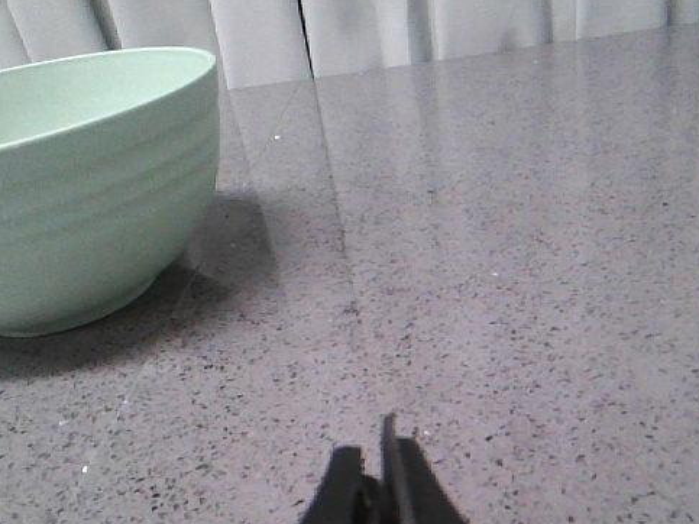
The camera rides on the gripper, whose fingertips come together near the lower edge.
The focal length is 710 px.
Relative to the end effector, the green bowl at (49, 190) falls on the left.
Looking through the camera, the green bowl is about 0.256 meters away.
